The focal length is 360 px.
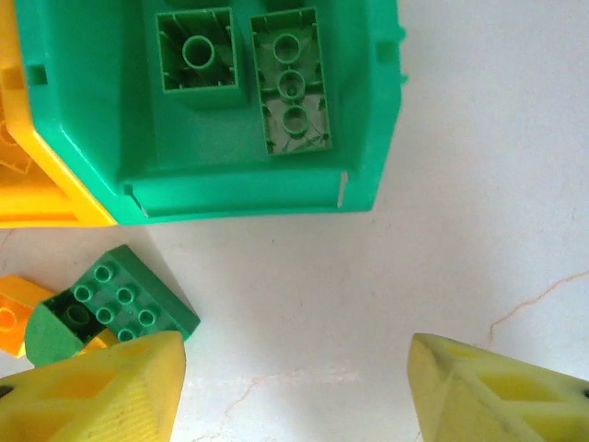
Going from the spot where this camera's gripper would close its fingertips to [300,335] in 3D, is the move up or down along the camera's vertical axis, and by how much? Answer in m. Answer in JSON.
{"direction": "down", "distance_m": 0.033}

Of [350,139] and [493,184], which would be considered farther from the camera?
[493,184]

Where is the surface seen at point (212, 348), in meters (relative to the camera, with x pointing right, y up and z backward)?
(-0.048, -0.076, -0.214)

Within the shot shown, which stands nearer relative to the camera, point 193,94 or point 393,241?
point 193,94

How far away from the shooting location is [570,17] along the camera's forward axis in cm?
18.1

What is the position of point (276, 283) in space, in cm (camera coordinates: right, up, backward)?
(-0.9, -3.5, -20.6)

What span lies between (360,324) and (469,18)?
0.566 ft

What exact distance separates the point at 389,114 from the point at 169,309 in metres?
0.15

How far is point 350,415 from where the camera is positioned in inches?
8.51

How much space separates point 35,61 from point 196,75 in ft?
0.20

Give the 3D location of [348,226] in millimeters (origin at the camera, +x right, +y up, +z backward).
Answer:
(31, -3, -200)

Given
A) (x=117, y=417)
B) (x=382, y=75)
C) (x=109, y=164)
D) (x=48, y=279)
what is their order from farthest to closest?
(x=48, y=279) → (x=109, y=164) → (x=382, y=75) → (x=117, y=417)

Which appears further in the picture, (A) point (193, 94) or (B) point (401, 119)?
(B) point (401, 119)

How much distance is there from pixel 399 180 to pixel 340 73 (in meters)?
0.07

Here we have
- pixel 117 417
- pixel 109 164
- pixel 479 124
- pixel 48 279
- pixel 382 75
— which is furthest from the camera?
pixel 48 279

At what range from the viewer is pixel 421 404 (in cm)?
8.7

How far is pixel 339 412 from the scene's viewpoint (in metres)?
0.22

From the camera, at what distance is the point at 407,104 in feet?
0.62

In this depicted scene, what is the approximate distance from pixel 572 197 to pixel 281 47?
0.17 meters

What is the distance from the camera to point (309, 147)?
0.17 meters

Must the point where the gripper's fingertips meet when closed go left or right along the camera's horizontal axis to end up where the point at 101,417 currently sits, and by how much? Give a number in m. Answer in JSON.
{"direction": "left", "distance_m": 0.032}

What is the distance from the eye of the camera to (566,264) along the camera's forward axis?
7.77 inches

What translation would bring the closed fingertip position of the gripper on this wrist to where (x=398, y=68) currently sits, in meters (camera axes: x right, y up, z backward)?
(0.032, 0.082, -0.020)

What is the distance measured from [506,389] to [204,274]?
164 millimetres

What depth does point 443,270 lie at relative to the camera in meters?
0.20

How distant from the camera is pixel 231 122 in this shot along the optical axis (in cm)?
19.1

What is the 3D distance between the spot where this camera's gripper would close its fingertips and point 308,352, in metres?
0.12
